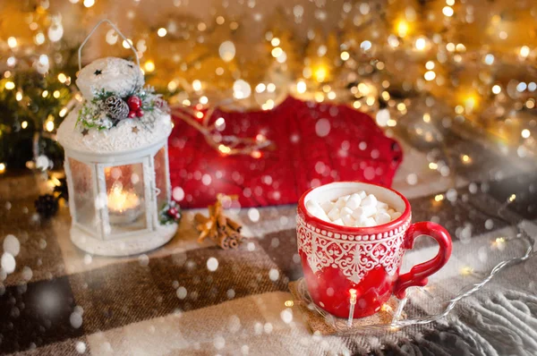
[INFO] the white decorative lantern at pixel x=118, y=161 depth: 31 inches
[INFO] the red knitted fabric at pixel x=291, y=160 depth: 38 inches
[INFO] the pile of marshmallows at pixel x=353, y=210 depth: 28 inches
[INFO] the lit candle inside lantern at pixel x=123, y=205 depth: 32 inches
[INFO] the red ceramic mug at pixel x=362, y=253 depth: 27 inches
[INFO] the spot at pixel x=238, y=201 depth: 36 inches
